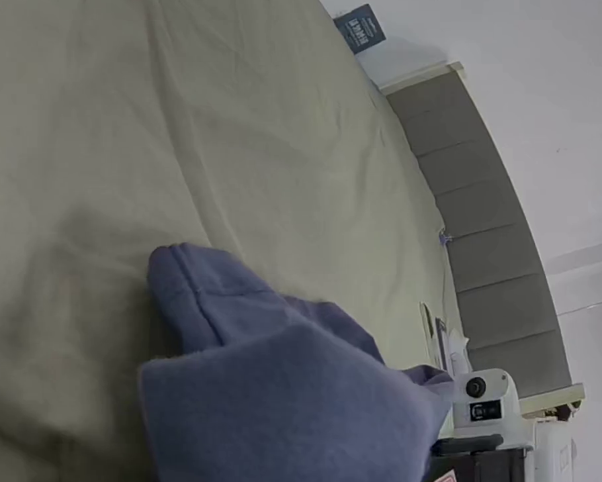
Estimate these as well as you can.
How much distance separates the camera from the spot at <422, 75>?
Answer: 4.4 feet
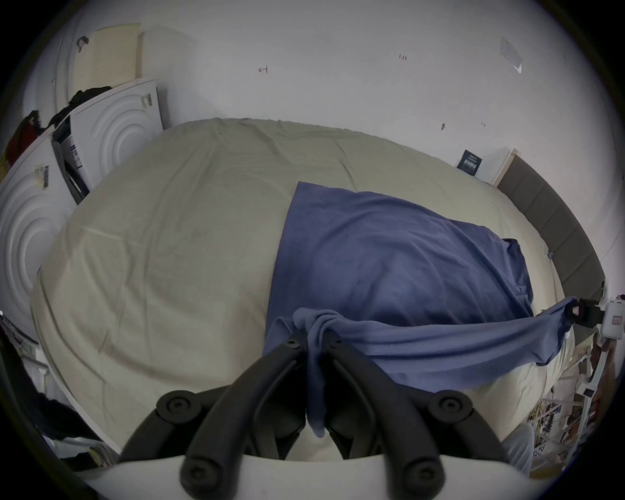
How much distance separates the camera from the spot at <169, 290>?
Answer: 0.6 feet
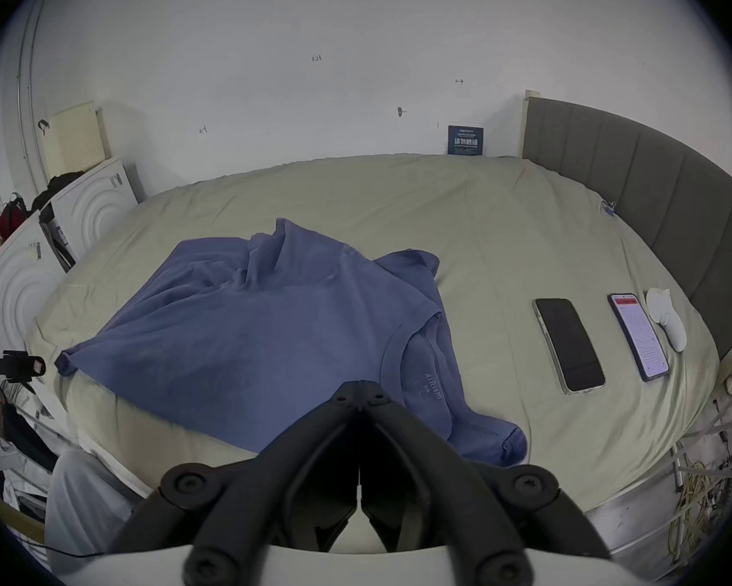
How much distance separates the camera from the spot at <356, 94>?
Answer: 2.7 feet
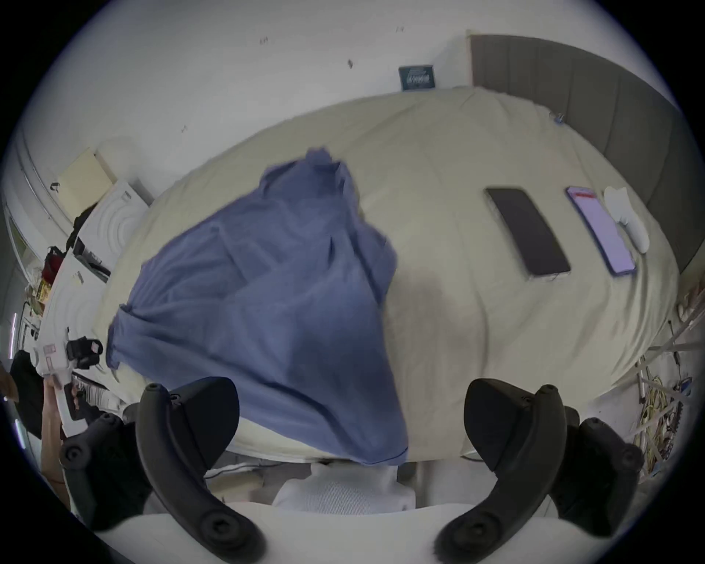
How much distance separates the camera from the spot at <445, 304>?
Answer: 0.6 feet
